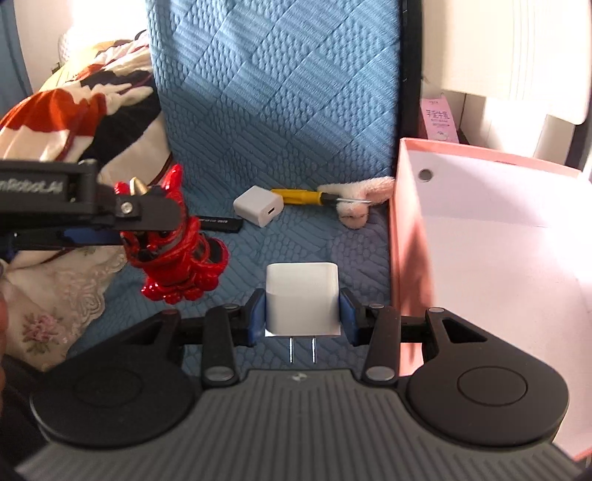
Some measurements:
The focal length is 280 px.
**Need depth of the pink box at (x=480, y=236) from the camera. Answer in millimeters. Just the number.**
322

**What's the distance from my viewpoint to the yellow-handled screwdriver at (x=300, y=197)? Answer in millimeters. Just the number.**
382

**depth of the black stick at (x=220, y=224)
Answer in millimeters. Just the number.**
379

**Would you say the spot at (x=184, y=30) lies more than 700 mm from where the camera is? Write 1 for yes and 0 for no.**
0

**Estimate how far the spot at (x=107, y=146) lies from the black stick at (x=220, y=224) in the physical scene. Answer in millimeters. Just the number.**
213

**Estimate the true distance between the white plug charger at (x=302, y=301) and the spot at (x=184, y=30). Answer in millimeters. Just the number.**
396

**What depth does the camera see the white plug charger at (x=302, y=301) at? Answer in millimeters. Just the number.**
119

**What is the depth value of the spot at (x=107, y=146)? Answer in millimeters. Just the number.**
310

